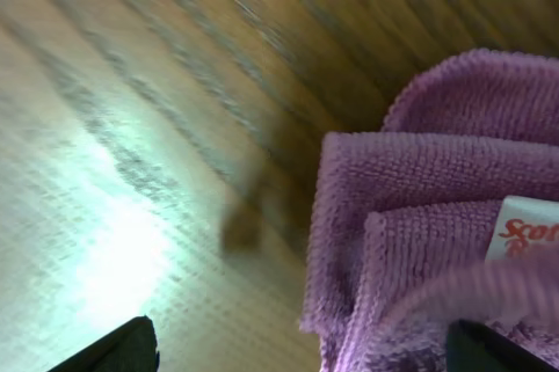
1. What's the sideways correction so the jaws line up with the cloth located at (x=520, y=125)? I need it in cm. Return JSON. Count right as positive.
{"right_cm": 6.0}
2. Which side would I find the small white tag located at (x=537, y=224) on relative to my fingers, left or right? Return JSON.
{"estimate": "right"}
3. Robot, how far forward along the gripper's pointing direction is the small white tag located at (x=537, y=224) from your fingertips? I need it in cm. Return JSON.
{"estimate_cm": 0.8}
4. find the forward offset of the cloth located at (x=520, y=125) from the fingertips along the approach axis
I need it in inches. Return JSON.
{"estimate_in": 1.1}
